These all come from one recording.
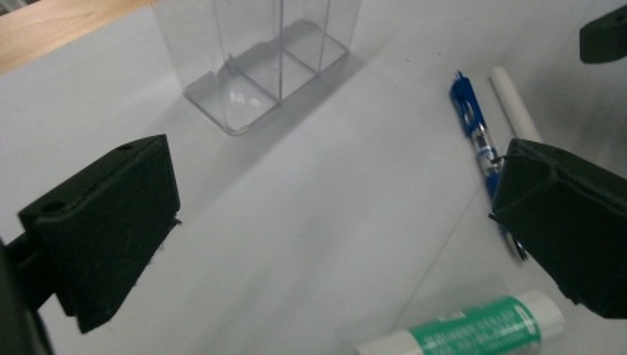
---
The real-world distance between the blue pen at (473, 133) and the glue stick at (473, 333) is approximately 5 in.
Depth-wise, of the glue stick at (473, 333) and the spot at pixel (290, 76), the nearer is the glue stick at (473, 333).
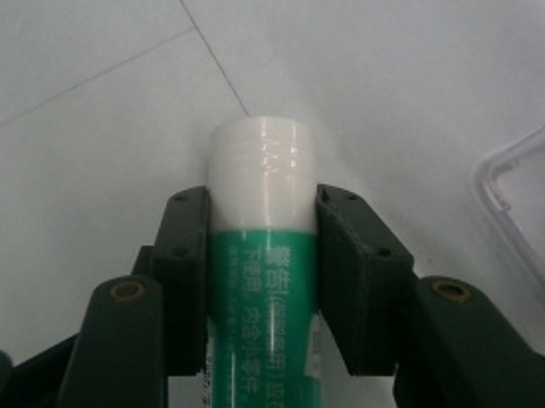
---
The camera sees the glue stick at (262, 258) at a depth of 3 in.
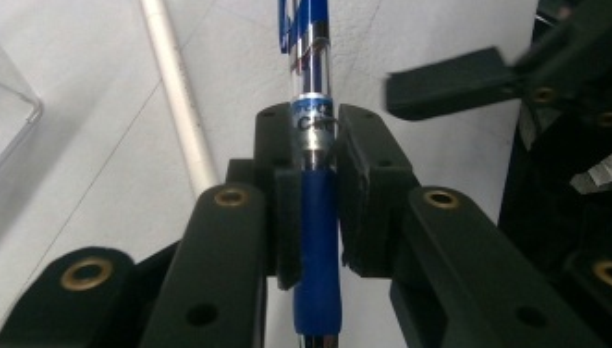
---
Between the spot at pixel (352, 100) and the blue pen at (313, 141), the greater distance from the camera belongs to the spot at pixel (352, 100).
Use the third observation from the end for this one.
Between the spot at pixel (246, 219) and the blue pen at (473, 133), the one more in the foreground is the spot at pixel (246, 219).
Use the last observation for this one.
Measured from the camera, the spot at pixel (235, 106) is 9 in away.
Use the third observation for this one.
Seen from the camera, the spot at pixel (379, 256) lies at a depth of 3 in.
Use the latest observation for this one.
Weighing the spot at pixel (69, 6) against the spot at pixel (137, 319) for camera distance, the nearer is the spot at pixel (137, 319).
